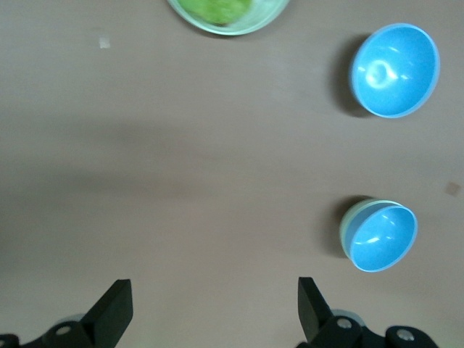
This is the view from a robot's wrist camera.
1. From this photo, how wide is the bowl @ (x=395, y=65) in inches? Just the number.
5.4
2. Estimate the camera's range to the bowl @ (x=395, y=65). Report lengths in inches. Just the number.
18.3
